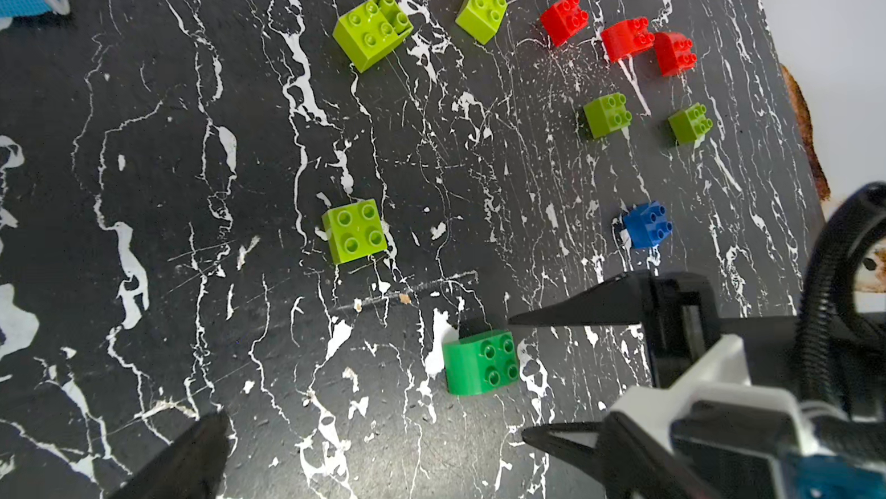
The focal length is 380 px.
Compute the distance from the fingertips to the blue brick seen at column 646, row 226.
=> About 0.336 m straight-line.
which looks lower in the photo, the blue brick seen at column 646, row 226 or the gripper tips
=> The gripper tips are lower in the photo.
